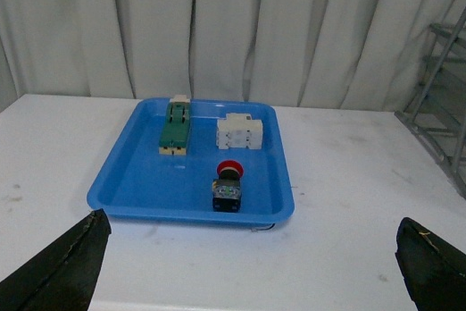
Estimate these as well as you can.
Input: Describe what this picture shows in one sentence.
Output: A shallow tray holding a few small green, white, black and red objects sits on a white table in front of a pale curtain, with dark gripper fingers at the lower left and right edges.
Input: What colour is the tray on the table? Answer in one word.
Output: Blue
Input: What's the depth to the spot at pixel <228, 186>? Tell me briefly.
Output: Approximately 18.4 inches.
